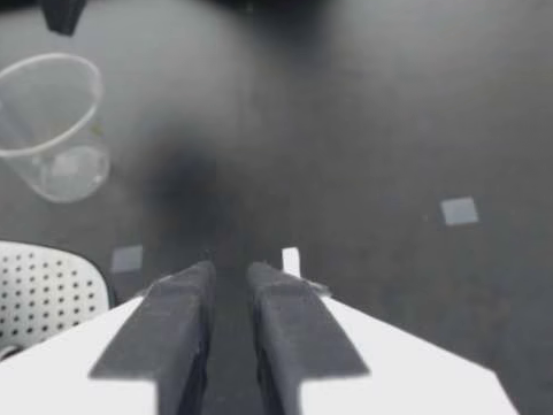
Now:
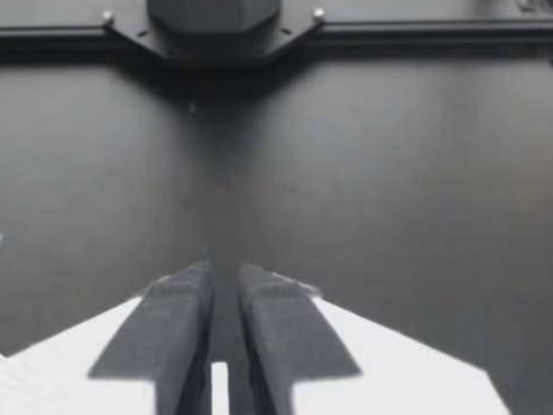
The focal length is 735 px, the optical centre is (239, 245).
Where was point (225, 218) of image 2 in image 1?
[291, 111]
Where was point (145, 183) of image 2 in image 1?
[210, 88]
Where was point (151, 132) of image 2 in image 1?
[212, 38]
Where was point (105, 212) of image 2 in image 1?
[173, 120]
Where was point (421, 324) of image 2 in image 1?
[497, 191]
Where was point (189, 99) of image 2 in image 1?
[247, 0]
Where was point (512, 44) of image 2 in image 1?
out of view
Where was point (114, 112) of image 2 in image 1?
[175, 24]
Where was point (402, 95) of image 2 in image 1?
out of view
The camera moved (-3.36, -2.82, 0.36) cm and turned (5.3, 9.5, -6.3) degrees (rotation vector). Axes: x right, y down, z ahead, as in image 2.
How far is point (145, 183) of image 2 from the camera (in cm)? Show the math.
Same point in image 1: (210, 88)
Lens distortion: small
With the camera's turn undone = (210, 88) rotated by (-5.3, -9.5, 6.3) degrees = (102, 147)
Parallax in x = 102 − 145 = -43 px
Pixels from centre = 102 − 239 = -137 px
Depth = (focal length × move right − pixels from centre × move ahead) ÷ parallax = (735 × (-3.36) − (-137) × 0.36) ÷ (-43) = (-2469.6 − (-49.32)) ÷ (-43) = -2420.28 ÷ (-43) = 56.3 cm
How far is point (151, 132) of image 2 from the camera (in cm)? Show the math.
Same point in image 1: (212, 38)
Lens distortion: small
With the camera's turn undone = (212, 38) rotated by (-5.3, -9.5, 6.3) degrees = (110, 98)
Parallax in x = 110 − 151 = -41 px
Pixels from centre = 110 − 239 = -129 px
Depth = (focal length × move right − pixels from centre × move ahead) ÷ parallax = (735 × (-3.36) − (-129) × 0.36) ÷ (-41) = (-2469.6 − (-46.44)) ÷ (-41) = -2423.16 ÷ (-41) = 59.1 cm
